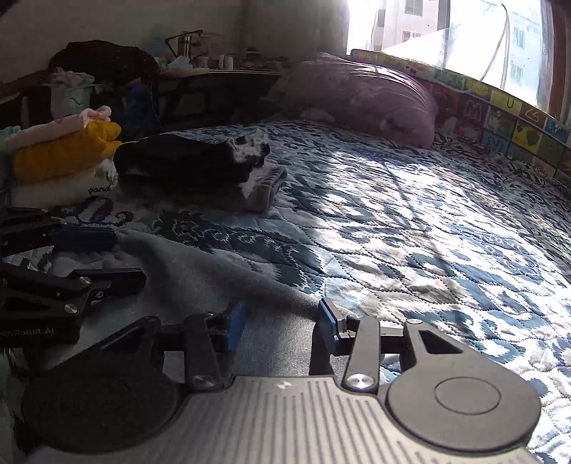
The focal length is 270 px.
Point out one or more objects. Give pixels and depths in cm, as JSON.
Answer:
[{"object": "yellow knit", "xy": [64, 150], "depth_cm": 27.2}]

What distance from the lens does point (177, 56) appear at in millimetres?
1199

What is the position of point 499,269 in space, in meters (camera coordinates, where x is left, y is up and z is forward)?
(-0.318, -0.041, 0.291)

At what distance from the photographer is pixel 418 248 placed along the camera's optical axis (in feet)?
1.02

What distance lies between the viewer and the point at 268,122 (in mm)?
945

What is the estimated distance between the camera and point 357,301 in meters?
0.23

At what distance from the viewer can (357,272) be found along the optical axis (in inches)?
10.60

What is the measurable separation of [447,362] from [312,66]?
3.827 feet

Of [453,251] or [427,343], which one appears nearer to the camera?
[427,343]

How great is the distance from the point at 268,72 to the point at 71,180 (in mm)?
1353

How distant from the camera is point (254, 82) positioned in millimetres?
1274

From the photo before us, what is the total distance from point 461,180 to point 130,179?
2.675 feet

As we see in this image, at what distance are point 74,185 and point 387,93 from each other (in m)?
1.01

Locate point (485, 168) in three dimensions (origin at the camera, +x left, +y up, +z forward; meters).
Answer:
(-0.906, 0.322, 0.893)

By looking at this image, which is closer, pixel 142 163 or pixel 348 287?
pixel 348 287

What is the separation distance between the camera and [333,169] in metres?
0.55

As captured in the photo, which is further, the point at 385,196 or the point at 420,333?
the point at 385,196

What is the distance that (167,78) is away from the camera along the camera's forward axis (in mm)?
1004
